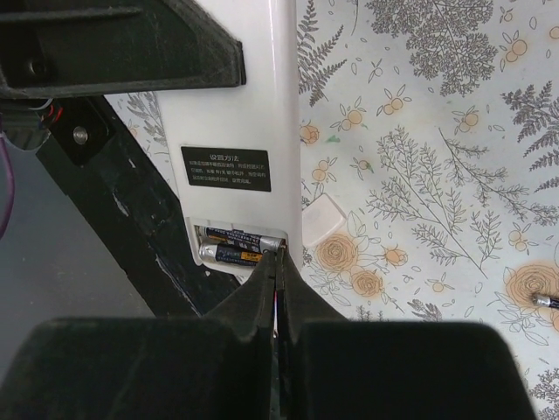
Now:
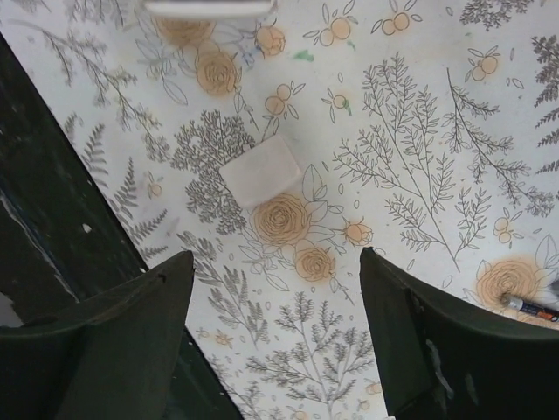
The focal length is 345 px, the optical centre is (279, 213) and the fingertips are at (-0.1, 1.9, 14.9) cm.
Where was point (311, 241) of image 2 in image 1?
[361, 266]
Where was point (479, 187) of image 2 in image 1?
[487, 209]
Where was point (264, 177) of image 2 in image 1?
[319, 224]
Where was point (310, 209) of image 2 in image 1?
[356, 243]
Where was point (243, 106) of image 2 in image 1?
[297, 179]
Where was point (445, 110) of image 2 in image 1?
[444, 157]
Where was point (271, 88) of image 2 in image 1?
[314, 164]
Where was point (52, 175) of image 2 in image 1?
[183, 241]
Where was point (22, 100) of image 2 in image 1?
[163, 196]
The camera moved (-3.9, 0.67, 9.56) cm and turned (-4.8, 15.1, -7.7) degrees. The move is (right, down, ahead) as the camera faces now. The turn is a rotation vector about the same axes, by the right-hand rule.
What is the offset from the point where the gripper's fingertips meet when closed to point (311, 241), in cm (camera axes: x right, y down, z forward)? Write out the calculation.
Match in image 1: (361, 266)
Lens distortion: small
Corrected for the turn = (361, 266) rotated by (4.8, -15.1, 7.7) degrees = (263, 240)
Disparity in x = 263 - 311 = -48 px
Pixels from centre = 263 - 279 = -16 px
Depth = (focal length * move right - pixels from centre * move ahead) / disparity = (345 * (-3.9) - (-16) * 9.56) / (-48) = (-1345.5 - (-152.96)) / (-48) = -1192.54 / (-48) = 24.8 cm
Right of the camera = (x - centre x) * depth / focal length = (311 - 279) * 24.8 / 345 = 2.3 cm
Down from the camera = (y - centre y) * depth / focal length = (241 - 213) * 24.8 / 345 = 2.0 cm
Offset = (right, down, depth) - fingertips = (2.3, 2.0, 24.8) - (-0.1, 1.9, 14.9) = (2.4, 0.1, 9.9) cm
If I closed now, would that point be between the fingertips? no
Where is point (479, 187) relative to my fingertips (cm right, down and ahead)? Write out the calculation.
Match in image 1: (487, 209)
Lens distortion: small
Corrected for the turn = (487, 209) rotated by (4.8, -15.1, 7.7) degrees = (379, 201)
Disparity in x = 379 - 479 = -100 px
Pixels from centre = 379 - 279 = 100 px
Depth = (focal length * move right - pixels from centre * move ahead) / disparity = (345 * (-3.9) - 100 * 9.56) / (-100) = (-1345.5 - 956) / (-100) = -2301.5 / (-100) = 23.0 cm
Right of the camera = (x - centre x) * depth / focal length = (479 - 279) * 23.0 / 345 = 13.3 cm
Down from the camera = (y - centre y) * depth / focal length = (187 - 213) * 23.0 / 345 = -1.7 cm
Offset = (right, down, depth) - fingertips = (13.3, -1.7, 23.0) - (-0.1, 1.9, 14.9) = (13.4, -3.6, 8.1) cm
If I closed now, would that point be between the fingertips? no
